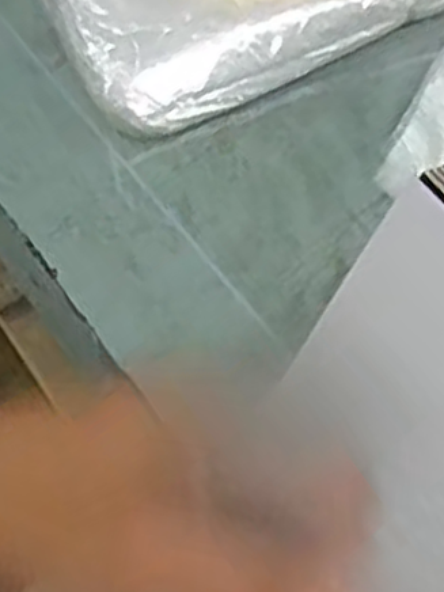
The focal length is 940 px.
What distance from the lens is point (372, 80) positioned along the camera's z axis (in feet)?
1.69

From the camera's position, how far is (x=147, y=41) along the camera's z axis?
48.6 cm

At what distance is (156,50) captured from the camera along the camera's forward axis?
19.12 inches

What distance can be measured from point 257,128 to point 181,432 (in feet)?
0.96

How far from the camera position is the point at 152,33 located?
486 mm

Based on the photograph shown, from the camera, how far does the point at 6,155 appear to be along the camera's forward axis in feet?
1.62

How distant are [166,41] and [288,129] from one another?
0.263 feet

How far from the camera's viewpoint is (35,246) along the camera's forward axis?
46.7 cm

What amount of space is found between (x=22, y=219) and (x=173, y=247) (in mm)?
78

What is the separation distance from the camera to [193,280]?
455mm

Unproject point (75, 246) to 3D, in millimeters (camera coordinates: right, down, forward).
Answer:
(-72, -25, 470)

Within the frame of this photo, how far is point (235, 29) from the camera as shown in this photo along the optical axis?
493mm

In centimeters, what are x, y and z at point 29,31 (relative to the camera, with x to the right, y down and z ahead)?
(-11.3, -15.4, 53.9)

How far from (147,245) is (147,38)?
0.11 m

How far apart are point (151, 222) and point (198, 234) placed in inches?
1.00

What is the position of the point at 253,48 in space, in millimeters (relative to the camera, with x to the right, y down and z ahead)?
(17, -133, 496)

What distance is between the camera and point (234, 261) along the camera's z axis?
18.15 inches

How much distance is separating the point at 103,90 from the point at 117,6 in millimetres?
62
